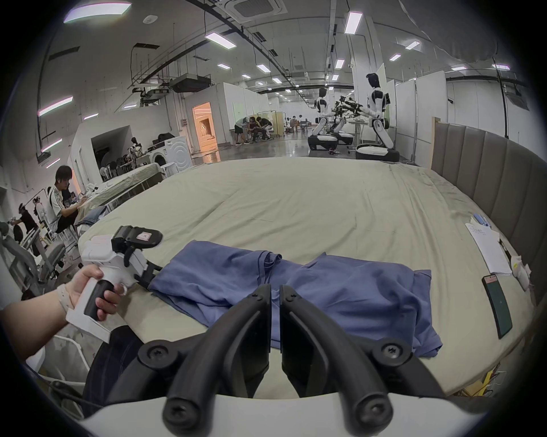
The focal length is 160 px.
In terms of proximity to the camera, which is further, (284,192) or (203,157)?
(203,157)

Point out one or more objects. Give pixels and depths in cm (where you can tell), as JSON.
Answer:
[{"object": "person", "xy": [59, 200]}, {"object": "padded headboard", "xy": [489, 166]}, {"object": "shirt", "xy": [341, 289], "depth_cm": 20.4}, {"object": "dark phone", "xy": [497, 307]}]

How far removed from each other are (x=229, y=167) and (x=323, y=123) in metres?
3.32

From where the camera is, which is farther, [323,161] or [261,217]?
[323,161]

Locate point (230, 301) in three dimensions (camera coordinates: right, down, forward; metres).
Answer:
(-0.062, 0.121, 0.212)

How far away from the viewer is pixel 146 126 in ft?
15.59

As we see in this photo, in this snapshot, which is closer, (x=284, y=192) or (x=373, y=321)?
(x=373, y=321)

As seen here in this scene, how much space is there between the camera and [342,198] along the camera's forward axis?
0.47 m

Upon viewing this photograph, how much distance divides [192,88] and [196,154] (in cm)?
310.1

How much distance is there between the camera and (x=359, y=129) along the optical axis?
139.86 inches

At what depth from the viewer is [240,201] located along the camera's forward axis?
525mm

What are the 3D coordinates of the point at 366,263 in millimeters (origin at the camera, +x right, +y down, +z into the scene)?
(158, 75, 241)

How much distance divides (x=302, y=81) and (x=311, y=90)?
2.494 ft

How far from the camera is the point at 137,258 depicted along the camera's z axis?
23.5 centimetres

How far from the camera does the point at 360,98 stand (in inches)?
157.83

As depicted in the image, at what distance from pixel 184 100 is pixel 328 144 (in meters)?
7.33

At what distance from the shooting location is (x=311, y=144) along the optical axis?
11.786ft

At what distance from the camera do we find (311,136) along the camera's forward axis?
353.1 cm
